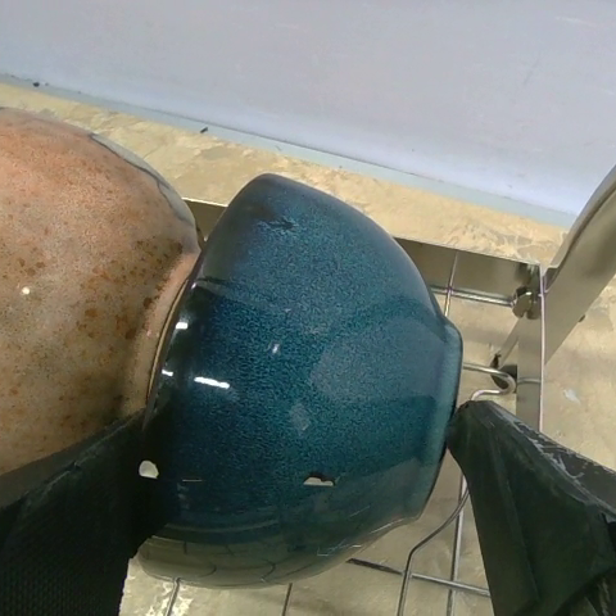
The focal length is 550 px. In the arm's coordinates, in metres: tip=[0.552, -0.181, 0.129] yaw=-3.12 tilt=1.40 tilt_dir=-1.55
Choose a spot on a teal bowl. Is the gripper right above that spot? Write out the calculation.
Teal bowl: at (309, 385)
Where the gripper would land: (319, 406)
Gap right in the image ≈ -0.001 m
Gap up in the image ≈ -0.013 m, ignoring height (the point only appears above the landing spot because of the viewpoint)
Image right, in the arm's axes = (cos(yaw), sin(yaw)) = (cos(-3.12), sin(-3.12)) = (-1.000, -0.022)
Image up, in the arm's axes = (-sin(yaw), cos(yaw)) = (0.022, -1.000)
Move = gap right × image right + gap up × image up = -0.001 × (-1.000, -0.022) + (-0.013) × (0.022, -1.000) = (0.001, 0.013) m
New position = tip + move = (0.552, -0.181) + (0.001, 0.013) = (0.553, -0.168) m
Distance to move = √(0.001² + 0.013²) = 0.013 m
Lined up (within 0.02 m)? 0.013 < 0.02, so yes
